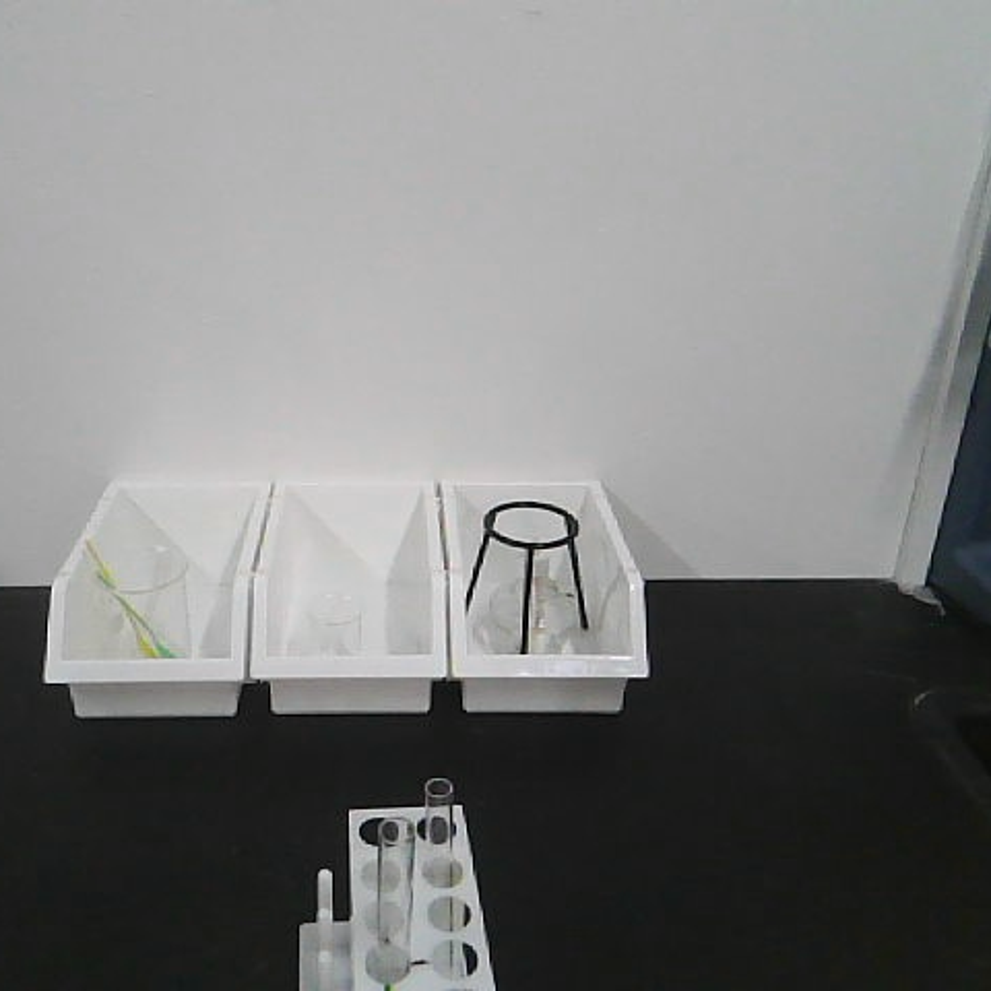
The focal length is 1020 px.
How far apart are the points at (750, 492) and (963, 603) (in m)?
0.220
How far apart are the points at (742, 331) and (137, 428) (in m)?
0.566
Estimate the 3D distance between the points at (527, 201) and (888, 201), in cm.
31.5
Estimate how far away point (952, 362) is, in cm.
92.5
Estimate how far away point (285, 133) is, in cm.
84.9
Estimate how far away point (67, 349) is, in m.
0.922
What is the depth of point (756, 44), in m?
0.830
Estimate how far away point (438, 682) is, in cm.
79.8
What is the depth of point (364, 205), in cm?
87.4
